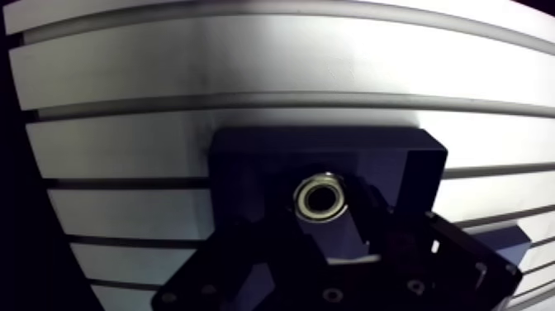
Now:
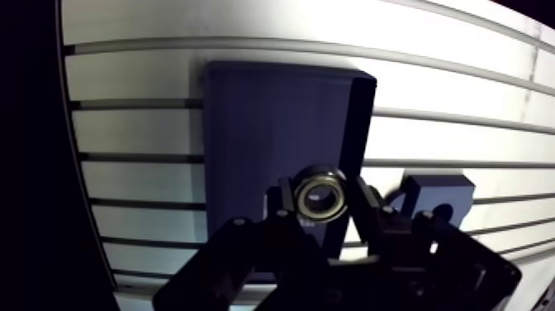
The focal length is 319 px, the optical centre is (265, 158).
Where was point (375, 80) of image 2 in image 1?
[445, 151]
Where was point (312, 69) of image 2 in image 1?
[359, 135]
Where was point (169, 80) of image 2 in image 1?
[166, 153]
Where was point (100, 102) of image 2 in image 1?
[84, 176]
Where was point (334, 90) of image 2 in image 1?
[384, 157]
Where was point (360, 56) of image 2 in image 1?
[417, 108]
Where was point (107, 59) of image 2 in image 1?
[83, 128]
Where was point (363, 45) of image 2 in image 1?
[423, 94]
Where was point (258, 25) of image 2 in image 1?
[282, 75]
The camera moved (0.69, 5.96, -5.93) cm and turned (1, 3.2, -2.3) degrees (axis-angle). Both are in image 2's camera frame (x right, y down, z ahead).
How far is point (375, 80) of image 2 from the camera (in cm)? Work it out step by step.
Same point in image 1: (445, 151)
Lens distortion: too large to triangulate
Depth by eye ≈ 21.9 cm
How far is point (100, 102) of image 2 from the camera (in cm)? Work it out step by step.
Same point in image 1: (84, 176)
Lens distortion: too large to triangulate
Depth by eye ≈ 24.8 cm
